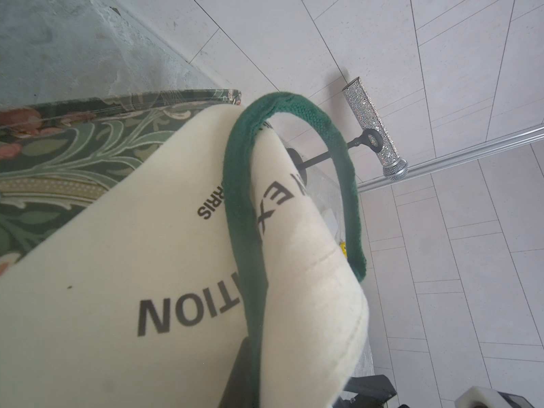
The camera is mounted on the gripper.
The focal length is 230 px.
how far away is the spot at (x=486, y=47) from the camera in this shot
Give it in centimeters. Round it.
45 cm.
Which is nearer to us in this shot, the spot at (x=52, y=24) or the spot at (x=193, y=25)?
The spot at (x=52, y=24).
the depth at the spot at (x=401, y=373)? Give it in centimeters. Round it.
81 cm.
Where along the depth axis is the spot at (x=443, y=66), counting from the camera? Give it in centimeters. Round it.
48 cm.
